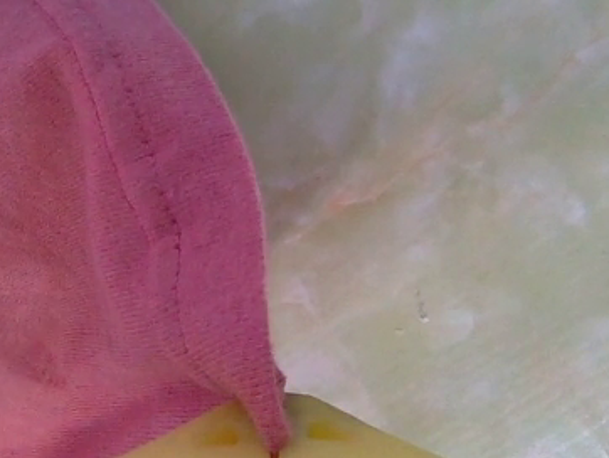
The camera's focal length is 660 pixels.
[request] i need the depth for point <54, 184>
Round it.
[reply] Estimated at 12 centimetres.
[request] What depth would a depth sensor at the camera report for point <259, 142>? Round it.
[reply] 15 centimetres.
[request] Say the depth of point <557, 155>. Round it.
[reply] Depth: 14 centimetres.
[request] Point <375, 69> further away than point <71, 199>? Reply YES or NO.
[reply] YES.
